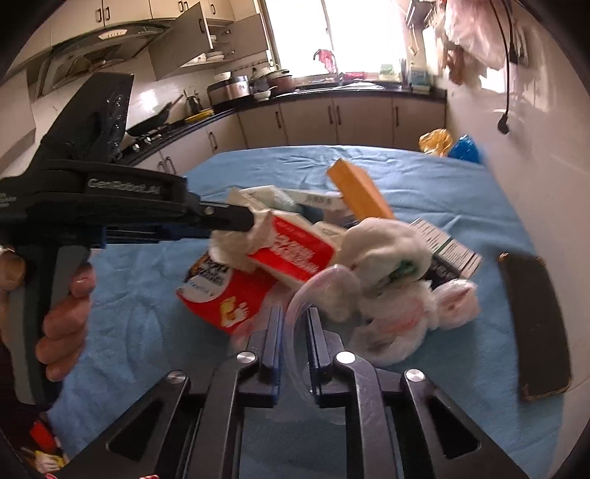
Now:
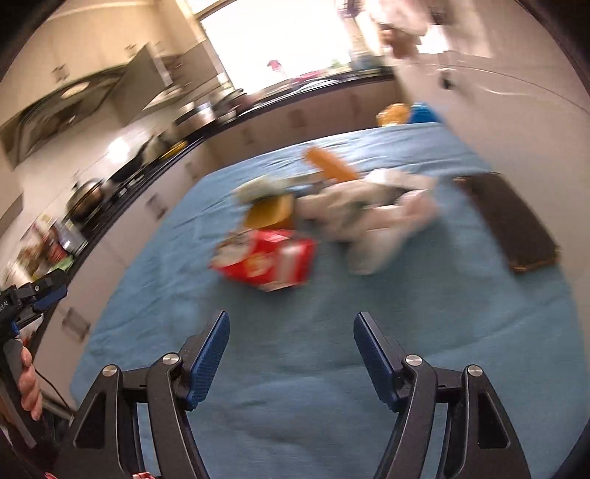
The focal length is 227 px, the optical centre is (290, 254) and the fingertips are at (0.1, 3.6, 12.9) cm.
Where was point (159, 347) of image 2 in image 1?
[113, 353]
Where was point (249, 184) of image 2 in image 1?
[252, 191]
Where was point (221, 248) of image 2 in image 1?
[191, 277]
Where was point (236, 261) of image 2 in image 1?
[203, 300]
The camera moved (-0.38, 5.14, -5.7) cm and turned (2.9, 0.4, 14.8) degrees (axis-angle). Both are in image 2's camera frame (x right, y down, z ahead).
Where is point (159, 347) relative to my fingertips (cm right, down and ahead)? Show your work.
In image 1: (113, 353)
Lens distortion: too large to triangulate
Depth by eye ≈ 22.1 cm
Right of the camera ≈ -15.8 cm
Down from the camera ≈ 11.1 cm
From the fingertips = (right, down, depth) - fingertips = (-15.8, 11.1, 22.1) - (0.1, 3.6, 12.9) = (-15.9, 7.5, 9.2) cm
Is that point where the fingertips would close? no
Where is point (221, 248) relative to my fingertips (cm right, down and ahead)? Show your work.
In image 1: (191, 277)
Lens distortion: small
Corrected for the turn = (191, 277) rotated by (-2.9, -0.4, -14.8) degrees = (199, 314)
Shift in y = 314 - 248 = 66 px
Pixels from centre = 314 - 254 = 60 px
Depth = (focal length × move down - pixels from centre × move ahead) / shift = (227 × 5.14 - 60 × (-5.7)) / 66 = (1166.78 - (-342)) / 66 = 1508.78 / 66 = 22.9 cm
Right of the camera ≈ -7.3 cm
Down from the camera ≈ -0.6 cm
From the fingertips = (right, down, depth) - fingertips = (-7.3, -0.6, 22.9) - (0.1, 3.6, 12.9) = (-7.4, -4.2, 10.0) cm
Is that point where the fingertips would close? no
